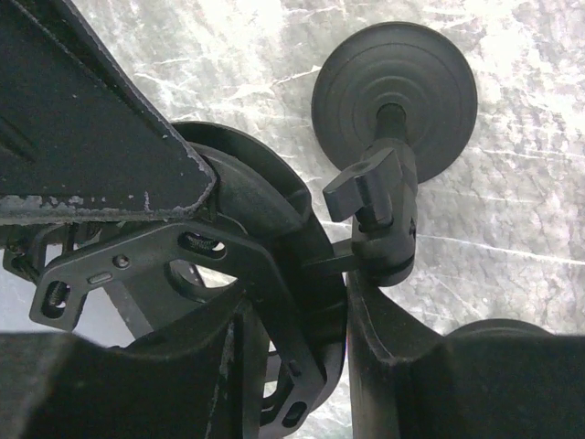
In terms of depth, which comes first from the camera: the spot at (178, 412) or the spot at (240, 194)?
spot at (178, 412)
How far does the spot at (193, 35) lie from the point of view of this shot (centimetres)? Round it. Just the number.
29
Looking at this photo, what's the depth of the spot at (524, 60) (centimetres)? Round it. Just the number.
23
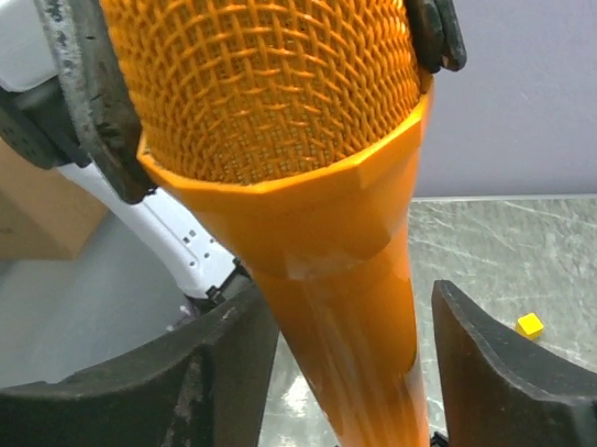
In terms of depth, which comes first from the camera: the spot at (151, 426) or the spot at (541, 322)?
spot at (151, 426)
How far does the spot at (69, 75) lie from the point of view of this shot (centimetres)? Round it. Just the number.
8
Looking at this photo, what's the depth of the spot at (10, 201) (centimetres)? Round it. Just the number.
74
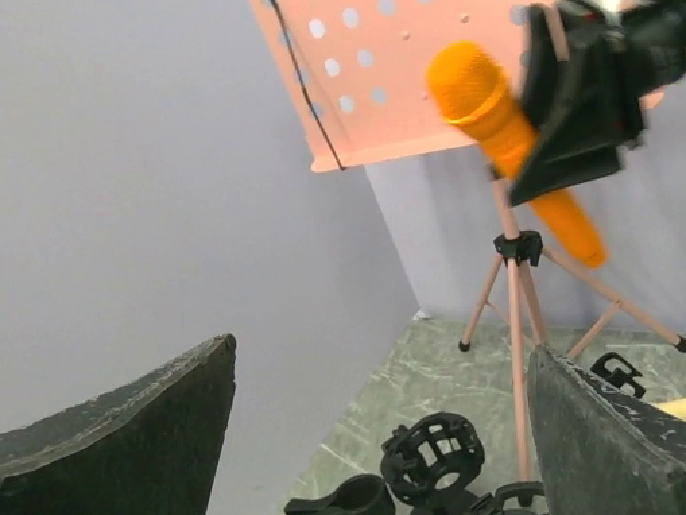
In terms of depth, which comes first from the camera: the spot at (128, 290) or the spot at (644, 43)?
spot at (644, 43)
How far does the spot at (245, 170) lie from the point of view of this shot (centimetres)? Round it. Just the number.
86
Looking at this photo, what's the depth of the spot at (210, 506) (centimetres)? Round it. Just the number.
79
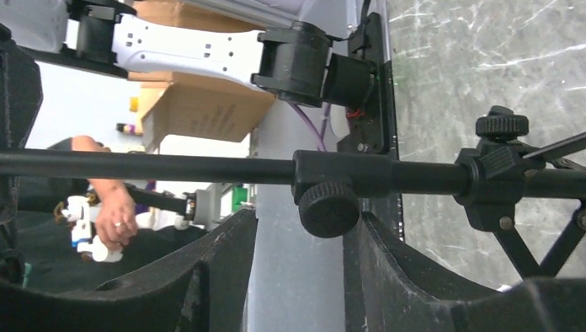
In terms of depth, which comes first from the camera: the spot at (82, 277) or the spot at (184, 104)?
spot at (184, 104)
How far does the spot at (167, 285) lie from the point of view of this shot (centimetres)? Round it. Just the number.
7
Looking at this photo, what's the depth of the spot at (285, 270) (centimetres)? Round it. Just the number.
66
